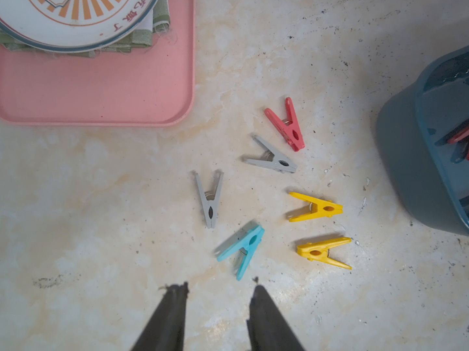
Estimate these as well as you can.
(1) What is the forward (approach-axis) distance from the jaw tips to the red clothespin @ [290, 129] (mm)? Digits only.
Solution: 163
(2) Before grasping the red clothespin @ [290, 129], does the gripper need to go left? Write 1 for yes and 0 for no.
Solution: 0
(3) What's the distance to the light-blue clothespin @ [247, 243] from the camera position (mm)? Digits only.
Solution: 221
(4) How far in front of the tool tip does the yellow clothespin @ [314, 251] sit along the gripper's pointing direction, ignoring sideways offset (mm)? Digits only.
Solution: 104
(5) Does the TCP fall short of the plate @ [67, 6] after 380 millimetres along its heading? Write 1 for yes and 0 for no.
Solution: 0
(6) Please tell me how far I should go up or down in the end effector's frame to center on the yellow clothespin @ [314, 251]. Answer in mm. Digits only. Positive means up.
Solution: -89
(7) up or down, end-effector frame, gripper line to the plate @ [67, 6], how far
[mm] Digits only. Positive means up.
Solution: +126
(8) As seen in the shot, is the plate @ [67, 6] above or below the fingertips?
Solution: above
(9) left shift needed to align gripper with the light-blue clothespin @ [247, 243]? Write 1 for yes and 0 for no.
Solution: 0
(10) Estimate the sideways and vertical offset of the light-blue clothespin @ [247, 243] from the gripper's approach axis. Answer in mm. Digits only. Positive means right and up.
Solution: +38, -77
